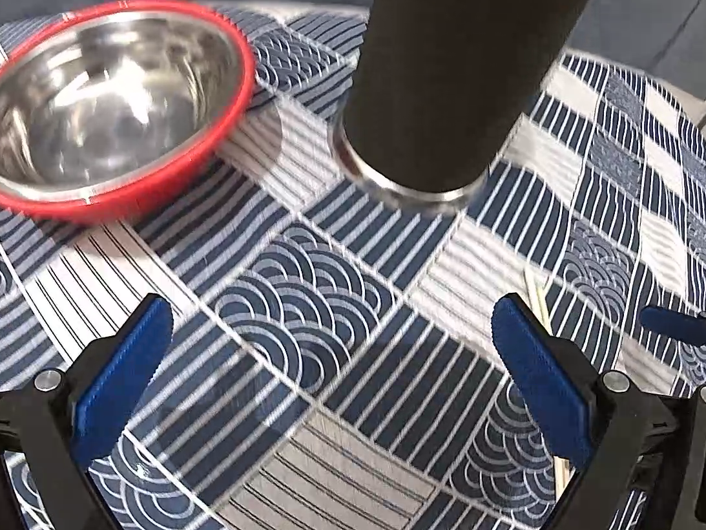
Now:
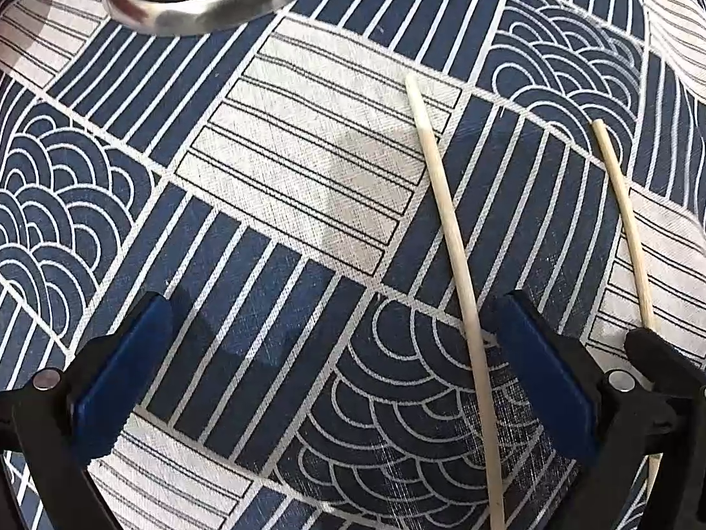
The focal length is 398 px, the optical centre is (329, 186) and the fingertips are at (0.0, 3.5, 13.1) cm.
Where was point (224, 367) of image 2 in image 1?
[430, 414]
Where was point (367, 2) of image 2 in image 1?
[504, 219]
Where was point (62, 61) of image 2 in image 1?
[308, 193]
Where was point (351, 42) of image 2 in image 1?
[497, 242]
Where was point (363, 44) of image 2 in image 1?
[503, 244]
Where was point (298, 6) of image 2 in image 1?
[469, 212]
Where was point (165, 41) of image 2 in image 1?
[390, 209]
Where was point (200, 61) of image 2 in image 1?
[417, 231]
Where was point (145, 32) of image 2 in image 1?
[374, 197]
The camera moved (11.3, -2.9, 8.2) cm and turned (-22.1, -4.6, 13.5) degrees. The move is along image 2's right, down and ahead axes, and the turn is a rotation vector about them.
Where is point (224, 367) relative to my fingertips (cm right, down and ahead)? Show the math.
Match in image 1: (430, 414)
Lens distortion: too large to triangulate
Estimated depth ~ 10.8 cm
Right of the camera ~ -3.1 cm
Down from the camera ~ 5.4 cm
From the fingertips = (right, down, depth) - fingertips = (-3.1, 5.4, 10.8) - (0.0, 3.5, 13.1) = (-3.1, 1.9, -2.3) cm
Is that point where the fingertips would close? maybe
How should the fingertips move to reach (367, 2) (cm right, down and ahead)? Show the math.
Match in image 1: (504, 219)
Lens distortion: too large to triangulate
Estimated depth ~ 14.1 cm
Right of the camera ~ 1.5 cm
Down from the camera ~ -7.0 cm
From the fingertips = (right, down, depth) - fingertips = (1.5, -7.0, 14.1) - (0.0, 3.5, 13.1) = (1.5, -10.5, 1.0) cm
Is that point where the fingertips would close? no
